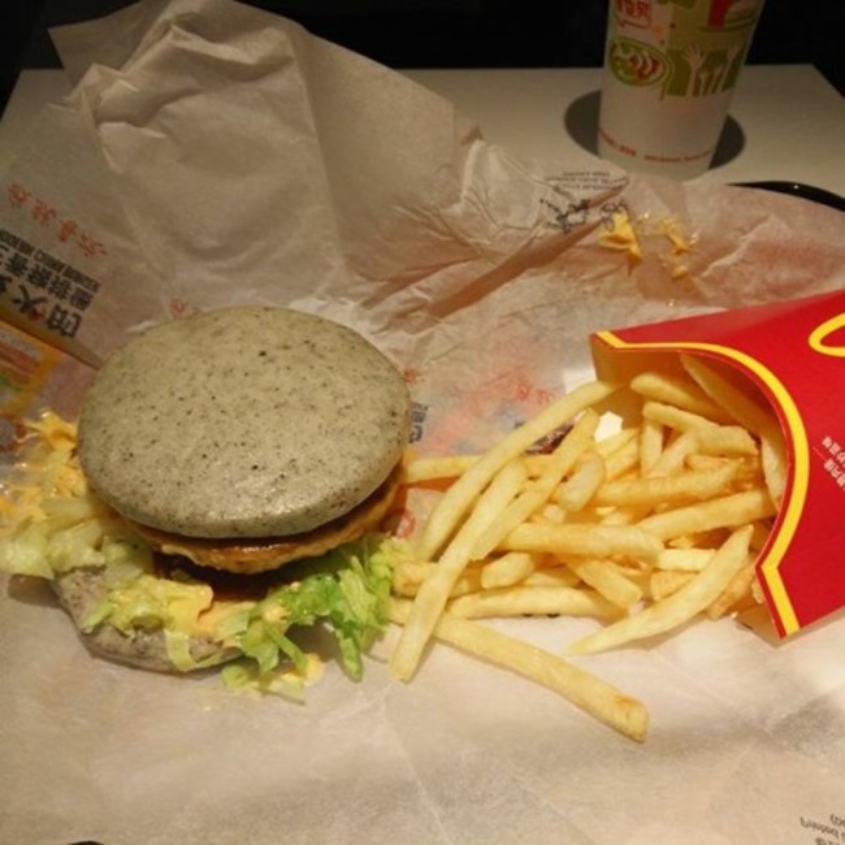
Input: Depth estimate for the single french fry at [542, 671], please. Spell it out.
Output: forty-four centimetres
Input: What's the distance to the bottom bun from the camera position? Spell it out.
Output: forty-four centimetres
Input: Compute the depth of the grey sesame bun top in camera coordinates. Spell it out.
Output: forty-five centimetres
